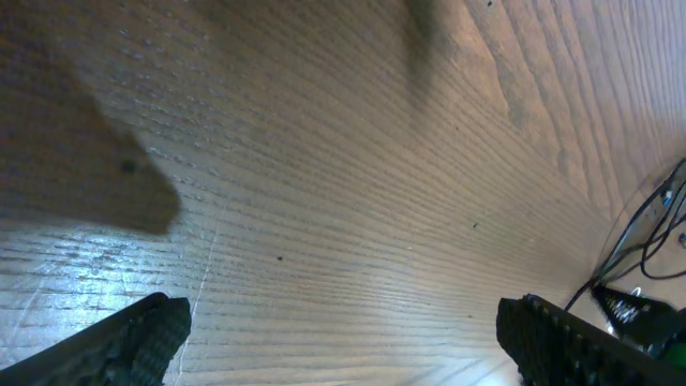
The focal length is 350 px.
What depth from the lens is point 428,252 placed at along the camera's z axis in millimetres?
198

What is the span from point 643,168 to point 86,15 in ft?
1.542

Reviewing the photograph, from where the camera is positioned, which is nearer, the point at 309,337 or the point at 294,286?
the point at 294,286

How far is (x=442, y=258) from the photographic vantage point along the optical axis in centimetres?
21.1

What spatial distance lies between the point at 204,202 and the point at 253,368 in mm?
92

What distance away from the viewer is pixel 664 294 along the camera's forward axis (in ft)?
2.615

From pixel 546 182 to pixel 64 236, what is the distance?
264 millimetres

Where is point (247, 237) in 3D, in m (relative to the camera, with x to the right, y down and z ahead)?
(-0.035, 0.016, 0.126)

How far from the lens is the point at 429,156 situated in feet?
0.529

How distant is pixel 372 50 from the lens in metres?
0.120

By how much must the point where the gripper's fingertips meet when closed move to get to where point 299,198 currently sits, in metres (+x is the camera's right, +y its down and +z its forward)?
(-0.016, -0.032, 0.036)

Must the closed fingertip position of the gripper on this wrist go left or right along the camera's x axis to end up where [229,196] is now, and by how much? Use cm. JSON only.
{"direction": "left", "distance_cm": 3.7}

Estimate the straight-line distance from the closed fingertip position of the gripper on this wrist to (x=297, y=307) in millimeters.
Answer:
68

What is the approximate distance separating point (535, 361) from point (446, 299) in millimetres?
166

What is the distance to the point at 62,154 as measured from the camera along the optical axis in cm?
8.5

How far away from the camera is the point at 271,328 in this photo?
0.508 feet

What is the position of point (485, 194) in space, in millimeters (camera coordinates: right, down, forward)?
(82, 1, 204)

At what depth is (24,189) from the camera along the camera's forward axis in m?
0.084

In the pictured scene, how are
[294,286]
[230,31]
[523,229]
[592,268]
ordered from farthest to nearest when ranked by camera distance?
[592,268] > [523,229] > [294,286] > [230,31]

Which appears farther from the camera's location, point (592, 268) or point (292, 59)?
point (592, 268)

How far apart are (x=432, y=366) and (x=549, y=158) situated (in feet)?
0.600

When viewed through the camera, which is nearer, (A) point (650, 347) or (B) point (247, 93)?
(B) point (247, 93)

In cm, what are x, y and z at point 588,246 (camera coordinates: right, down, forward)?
(26.6, 5.8, 37.6)

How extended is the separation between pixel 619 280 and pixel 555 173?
0.456 m

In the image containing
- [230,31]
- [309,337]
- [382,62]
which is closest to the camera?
[230,31]

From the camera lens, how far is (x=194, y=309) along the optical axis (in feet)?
0.417

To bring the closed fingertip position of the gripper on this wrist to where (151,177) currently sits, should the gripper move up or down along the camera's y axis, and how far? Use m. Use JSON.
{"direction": "up", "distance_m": 0.038}
